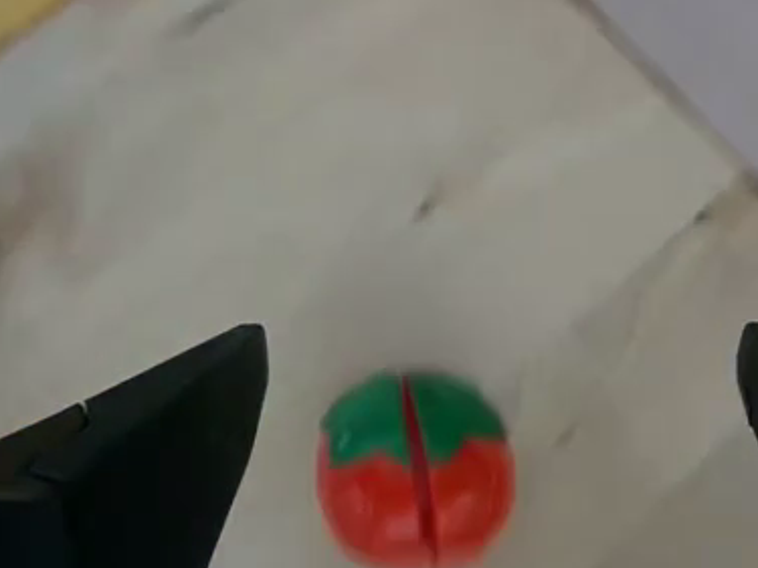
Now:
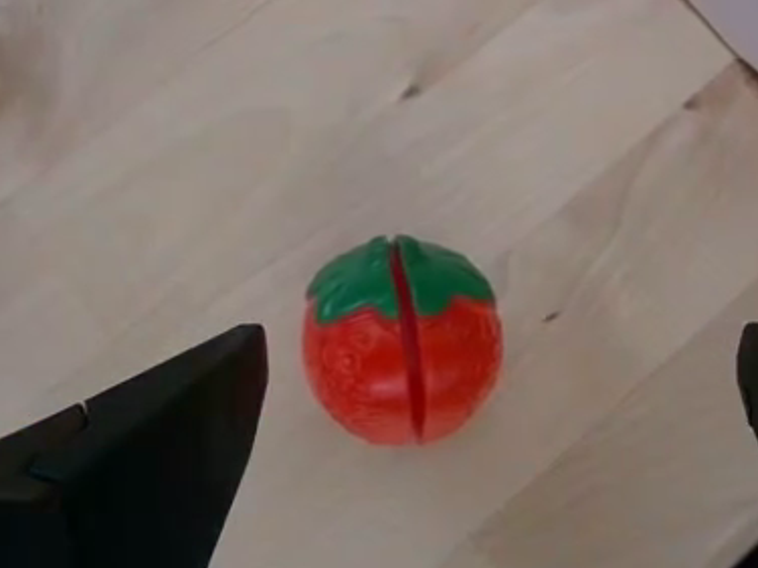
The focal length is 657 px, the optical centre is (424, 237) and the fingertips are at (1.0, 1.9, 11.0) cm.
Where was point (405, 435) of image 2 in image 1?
[419, 566]
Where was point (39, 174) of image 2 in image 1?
[61, 297]
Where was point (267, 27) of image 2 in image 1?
[283, 148]
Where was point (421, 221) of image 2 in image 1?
[434, 341]
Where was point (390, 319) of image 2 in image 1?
[401, 463]
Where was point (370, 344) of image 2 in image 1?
[383, 486]
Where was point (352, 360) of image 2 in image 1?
[365, 501]
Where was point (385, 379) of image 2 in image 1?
[397, 519]
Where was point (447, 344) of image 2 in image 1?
[458, 487]
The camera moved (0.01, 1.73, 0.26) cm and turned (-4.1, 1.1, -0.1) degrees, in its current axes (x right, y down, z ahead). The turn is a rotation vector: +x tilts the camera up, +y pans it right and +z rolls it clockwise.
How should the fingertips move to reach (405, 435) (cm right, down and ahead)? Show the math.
In image 1: (419, 566)
Lens distortion: small
Corrected for the turn = (419, 566) rotated by (4.1, -1.1, 0.1) degrees = (406, 509)
Shift in y = 509 - 435 = 74 px
Pixels from centre = 509 - 237 = 272 px
Depth = (focal length * move down - pixels from centre * move ahead) / shift = (657 * 1.73 - 272 * 0.26) / 74 = (1136.61 - 70.72) / 74 = 1065.89 / 74 = 14.4 cm
Right of the camera = (x - centre x) * depth / focal length = (405 - 424) * 14.4 / 657 = -0.4 cm
Down from the camera = (y - centre y) * depth / focal length = (435 - 237) * 14.4 / 657 = 4.3 cm
Offset = (right, down, depth) - fingertips = (-0.4, 4.3, 14.4) - (1.0, 1.9, 11.0) = (-1.4, 2.4, 3.4) cm
Between the fingers? no
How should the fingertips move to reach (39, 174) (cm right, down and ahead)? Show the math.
In image 1: (61, 297)
Lens distortion: small
Corrected for the turn = (61, 297) rotated by (4.1, -1.1, 0.1) degrees = (46, 250)
Shift in y = 250 - 174 = 76 px
Pixels from centre = 250 - 237 = 13 px
Depth = (focal length * move down - pixels from centre * move ahead) / shift = (657 * 1.73 - 13 * 0.26) / 76 = (1136.61 - 3.38) / 76 = 1133.23 / 76 = 14.9 cm
Right of the camera = (x - centre x) * depth / focal length = (39 - 424) * 14.9 / 657 = -8.7 cm
Down from the camera = (y - centre y) * depth / focal length = (174 - 237) * 14.9 / 657 = -1.4 cm
Offset = (right, down, depth) - fingertips = (-8.7, -1.4, 14.9) - (1.0, 1.9, 11.0) = (-9.7, -3.3, 3.9) cm
Between the fingers? no
